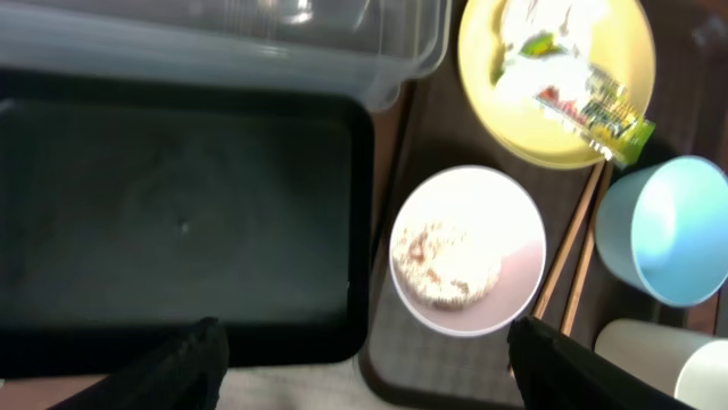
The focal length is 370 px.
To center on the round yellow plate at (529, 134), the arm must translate right.
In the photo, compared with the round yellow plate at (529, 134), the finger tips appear lower.
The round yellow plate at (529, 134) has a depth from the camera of 322 mm.
